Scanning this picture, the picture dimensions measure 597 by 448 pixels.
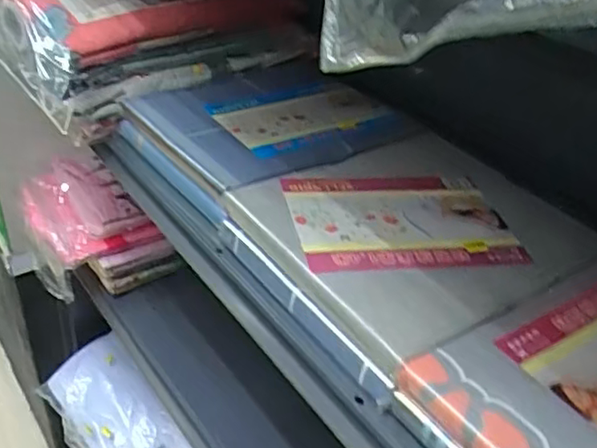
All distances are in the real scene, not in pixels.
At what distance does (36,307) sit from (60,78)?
80.9 cm

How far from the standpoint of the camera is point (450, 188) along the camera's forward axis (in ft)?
2.090

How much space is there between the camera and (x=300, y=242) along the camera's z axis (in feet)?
1.741

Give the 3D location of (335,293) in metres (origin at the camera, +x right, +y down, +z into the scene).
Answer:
(0.028, 0.054, 0.491)

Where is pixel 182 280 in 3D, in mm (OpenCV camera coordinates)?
(-190, 92, 1009)

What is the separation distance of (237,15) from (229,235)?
17.20 inches

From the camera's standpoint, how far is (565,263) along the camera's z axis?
0.564 meters

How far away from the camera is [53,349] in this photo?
139.4 centimetres

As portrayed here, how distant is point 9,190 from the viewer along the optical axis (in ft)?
3.879

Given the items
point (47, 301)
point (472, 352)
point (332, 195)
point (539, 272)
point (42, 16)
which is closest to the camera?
point (472, 352)

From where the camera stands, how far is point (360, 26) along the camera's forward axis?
9.79 inches

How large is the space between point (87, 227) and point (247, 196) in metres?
0.536

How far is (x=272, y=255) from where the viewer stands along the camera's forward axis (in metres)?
0.545

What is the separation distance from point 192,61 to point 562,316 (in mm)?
561

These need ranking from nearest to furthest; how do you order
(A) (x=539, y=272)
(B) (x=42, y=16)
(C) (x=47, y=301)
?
(A) (x=539, y=272), (B) (x=42, y=16), (C) (x=47, y=301)

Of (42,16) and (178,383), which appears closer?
(42,16)

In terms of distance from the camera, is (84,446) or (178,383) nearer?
(178,383)

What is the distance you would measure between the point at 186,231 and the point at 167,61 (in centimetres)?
26.6

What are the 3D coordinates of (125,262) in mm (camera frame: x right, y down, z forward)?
(-284, 64, 1009)

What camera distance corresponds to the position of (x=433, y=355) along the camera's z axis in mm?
447

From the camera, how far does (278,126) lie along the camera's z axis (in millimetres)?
719

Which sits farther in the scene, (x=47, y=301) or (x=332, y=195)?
(x=47, y=301)

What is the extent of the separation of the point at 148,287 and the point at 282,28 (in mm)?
476
